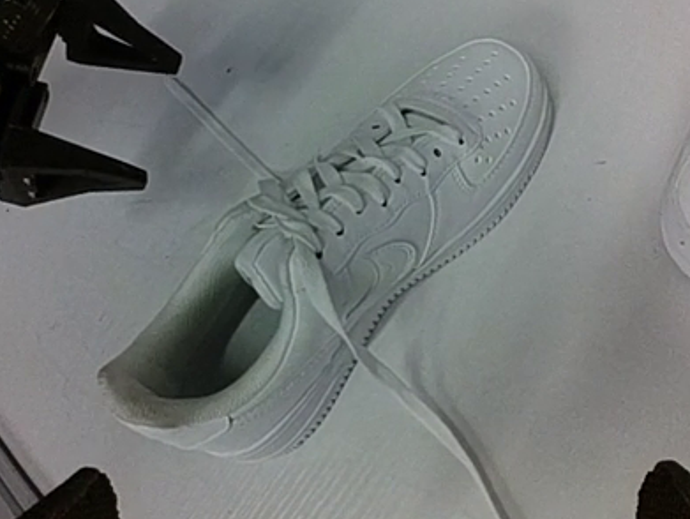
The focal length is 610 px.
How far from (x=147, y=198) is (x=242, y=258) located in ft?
0.657

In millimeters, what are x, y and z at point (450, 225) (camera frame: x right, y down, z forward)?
(51, -17, 292)

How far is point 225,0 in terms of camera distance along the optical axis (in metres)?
0.478

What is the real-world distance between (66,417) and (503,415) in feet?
0.943

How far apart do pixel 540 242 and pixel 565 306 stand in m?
0.039

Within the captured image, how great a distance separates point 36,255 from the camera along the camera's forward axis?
0.446 metres

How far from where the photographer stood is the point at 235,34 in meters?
0.457

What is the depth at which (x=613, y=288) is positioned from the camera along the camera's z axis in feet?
0.981

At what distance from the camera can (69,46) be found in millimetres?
323

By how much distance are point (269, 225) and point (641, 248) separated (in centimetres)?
19.6

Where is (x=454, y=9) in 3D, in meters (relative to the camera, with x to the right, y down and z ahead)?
(0.076, -0.174, 0.395)

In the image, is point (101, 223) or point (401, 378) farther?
point (101, 223)

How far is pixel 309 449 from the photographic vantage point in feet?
1.063

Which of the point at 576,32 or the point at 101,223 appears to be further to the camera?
the point at 101,223

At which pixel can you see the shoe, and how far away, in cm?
(357, 233), 25.3 cm

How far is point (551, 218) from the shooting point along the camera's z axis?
1.061 feet

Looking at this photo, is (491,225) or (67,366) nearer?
(491,225)

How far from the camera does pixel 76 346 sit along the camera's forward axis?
401 millimetres
